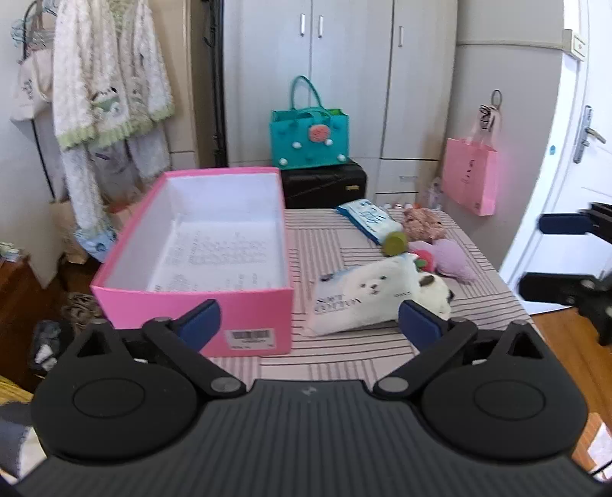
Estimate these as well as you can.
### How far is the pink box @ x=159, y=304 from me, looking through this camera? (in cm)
Approximately 23.8 cm.

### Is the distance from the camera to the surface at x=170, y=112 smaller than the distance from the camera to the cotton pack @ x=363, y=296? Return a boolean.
False

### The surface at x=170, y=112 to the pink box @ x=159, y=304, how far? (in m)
Approximately 1.035 m.

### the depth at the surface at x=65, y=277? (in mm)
Approximately 1131 mm.

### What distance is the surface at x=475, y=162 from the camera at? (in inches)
Approximately 38.1 in.

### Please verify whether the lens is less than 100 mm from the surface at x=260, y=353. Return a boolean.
False

